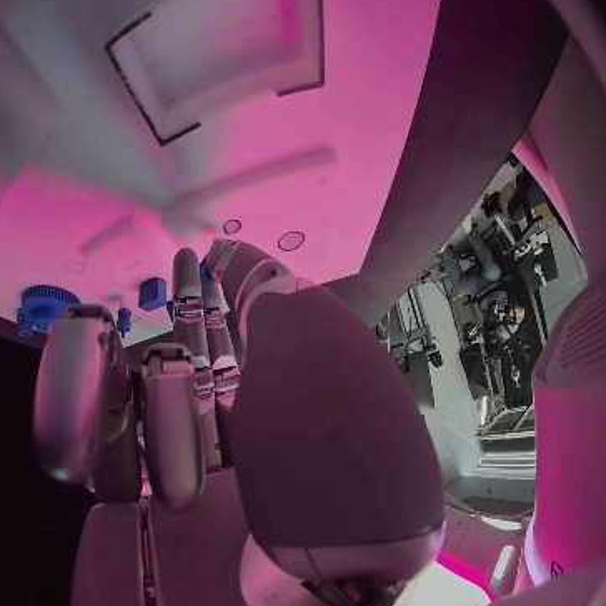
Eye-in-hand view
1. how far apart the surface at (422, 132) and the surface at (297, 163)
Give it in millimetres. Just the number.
88
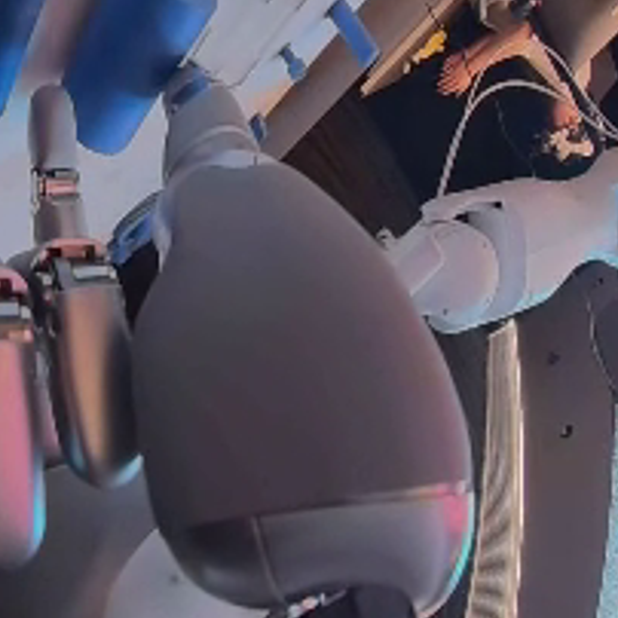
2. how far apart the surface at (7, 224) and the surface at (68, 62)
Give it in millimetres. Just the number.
101
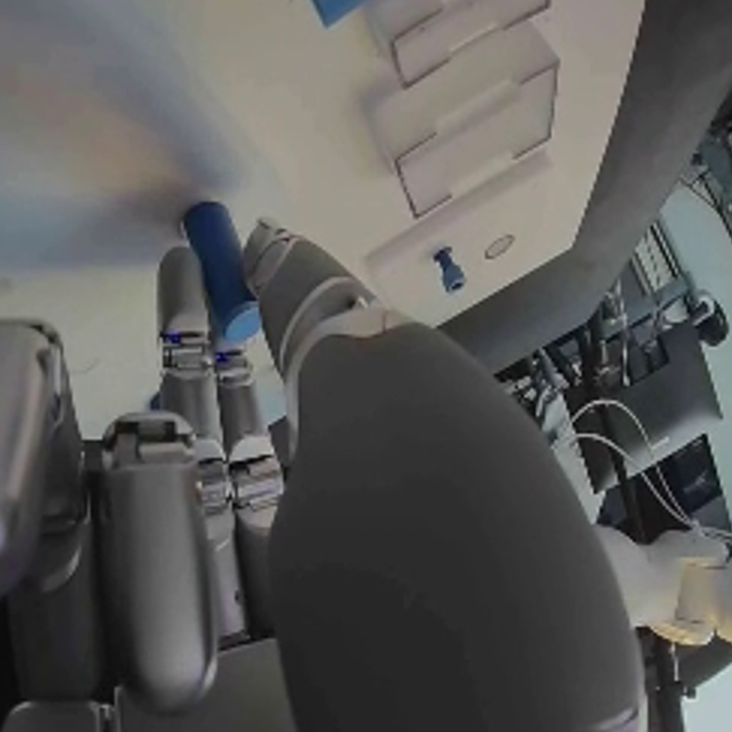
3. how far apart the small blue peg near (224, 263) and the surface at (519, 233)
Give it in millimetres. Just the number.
212
